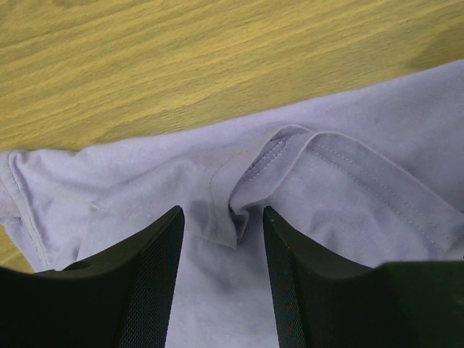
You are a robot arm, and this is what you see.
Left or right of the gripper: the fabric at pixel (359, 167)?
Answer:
Right.
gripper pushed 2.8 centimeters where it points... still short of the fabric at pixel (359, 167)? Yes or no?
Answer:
No.
